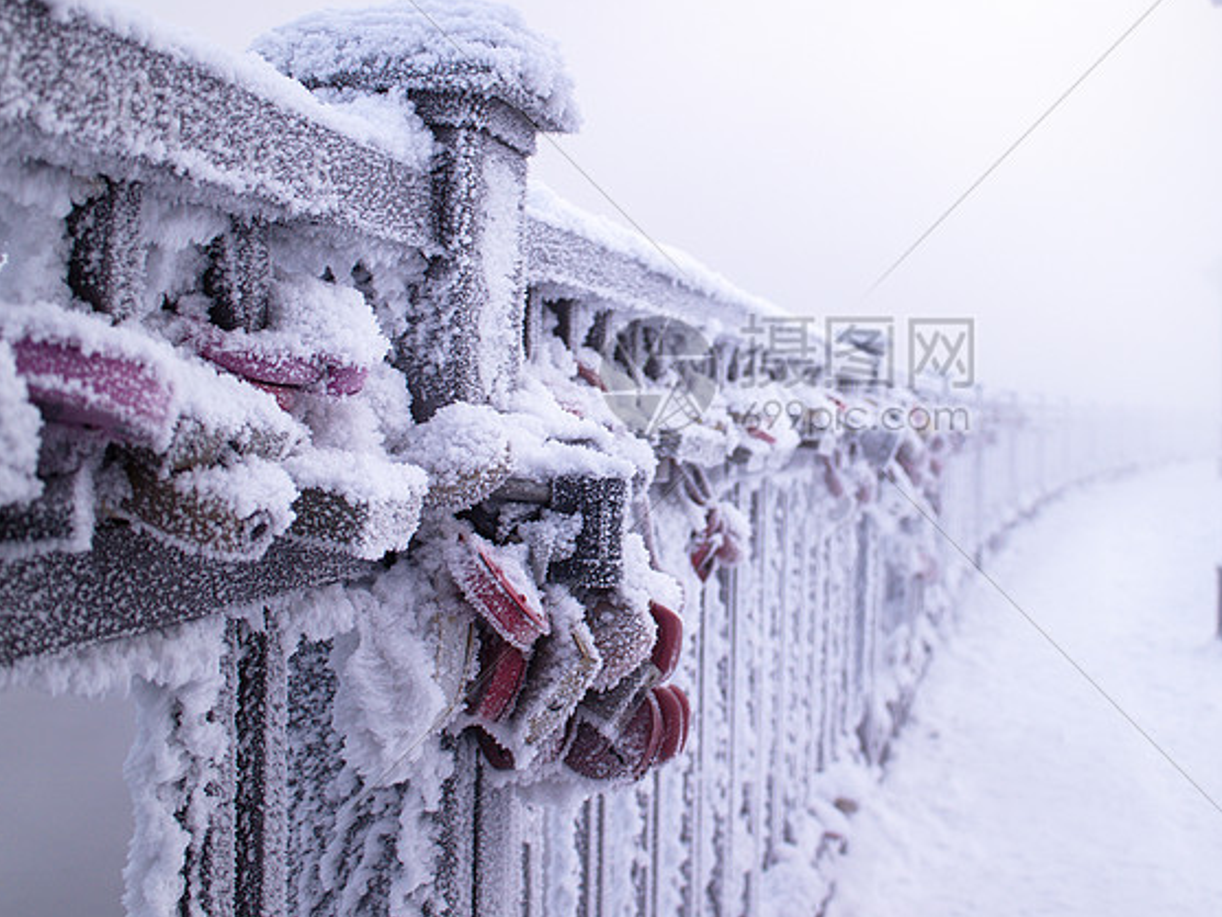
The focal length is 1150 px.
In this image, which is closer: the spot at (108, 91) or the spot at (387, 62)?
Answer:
spot at (108, 91)
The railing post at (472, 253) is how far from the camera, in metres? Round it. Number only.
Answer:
1.2
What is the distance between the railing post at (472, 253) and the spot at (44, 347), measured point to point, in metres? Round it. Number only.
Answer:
0.5
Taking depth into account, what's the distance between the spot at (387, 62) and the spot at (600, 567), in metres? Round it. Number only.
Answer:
0.6
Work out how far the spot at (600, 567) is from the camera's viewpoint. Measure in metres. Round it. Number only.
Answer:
1.3
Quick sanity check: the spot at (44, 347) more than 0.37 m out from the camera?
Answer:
yes
